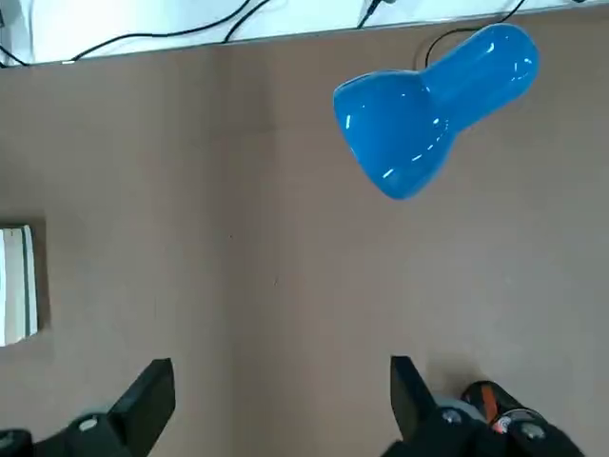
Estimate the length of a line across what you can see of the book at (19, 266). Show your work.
Physical span ≈ 17.1 cm
Endpoints: (19, 226), (19, 341)
Span in the image = 341 - 226 = 115 px
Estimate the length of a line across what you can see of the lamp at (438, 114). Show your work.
Physical span ≈ 13.0 cm
Endpoints: (351, 150), (535, 76)
Span in the image = sqrt((535 - 351)^2 + (150 - 76)^2) = 198 px
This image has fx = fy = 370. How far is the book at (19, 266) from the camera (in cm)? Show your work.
Distance = focal length * physical span / span in the image = 370 * 17.1 / 115 = 55.0 cm
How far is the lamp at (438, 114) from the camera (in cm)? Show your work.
Distance = focal length * physical span / span in the image = 370 * 13.0 / 198 = 24.3 cm
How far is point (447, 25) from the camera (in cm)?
57.0
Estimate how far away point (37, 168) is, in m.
0.572
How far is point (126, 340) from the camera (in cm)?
57.6
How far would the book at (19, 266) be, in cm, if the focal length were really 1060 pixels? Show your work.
Distance = focal length * physical span / span in the image = 1060 * 17.1 / 115 = 157.6 cm
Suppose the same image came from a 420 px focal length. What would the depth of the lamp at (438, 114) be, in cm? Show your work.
Distance = focal length * physical span / span in the image = 420 * 13.0 / 198 = 27.6 cm
